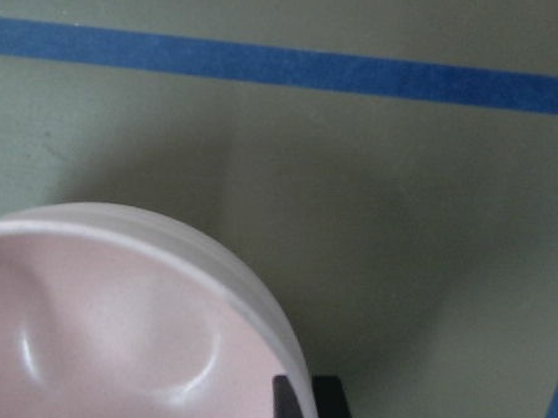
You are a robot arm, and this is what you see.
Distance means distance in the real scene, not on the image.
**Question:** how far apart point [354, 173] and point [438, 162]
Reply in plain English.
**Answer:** 2.3 centimetres

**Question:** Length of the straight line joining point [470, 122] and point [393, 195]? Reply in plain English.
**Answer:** Best guess: 2.9 centimetres.

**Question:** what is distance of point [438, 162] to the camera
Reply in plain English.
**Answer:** Its depth is about 16.1 centimetres.

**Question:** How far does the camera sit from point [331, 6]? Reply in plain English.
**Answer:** About 14.7 centimetres.

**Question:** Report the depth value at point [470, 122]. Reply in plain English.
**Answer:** 15.7 centimetres from the camera.

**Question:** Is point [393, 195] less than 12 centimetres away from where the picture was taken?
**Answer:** no

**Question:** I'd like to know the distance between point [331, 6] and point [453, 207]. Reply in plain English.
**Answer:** The distance is about 6.6 centimetres.

